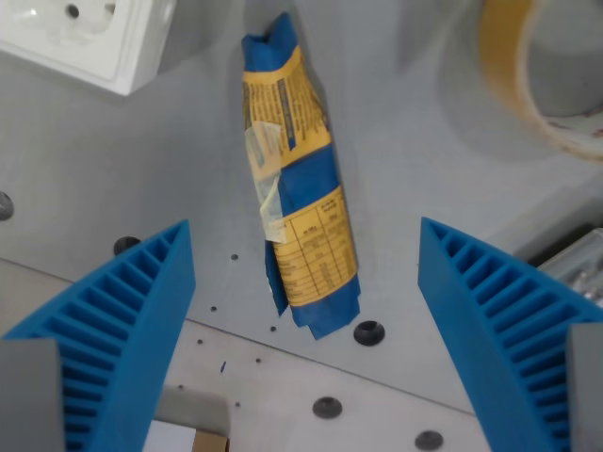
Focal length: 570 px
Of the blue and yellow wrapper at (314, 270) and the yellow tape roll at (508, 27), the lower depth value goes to the yellow tape roll.
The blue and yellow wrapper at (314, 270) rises four centimetres from the table.
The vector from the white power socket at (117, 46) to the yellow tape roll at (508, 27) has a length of fifteen centimetres.
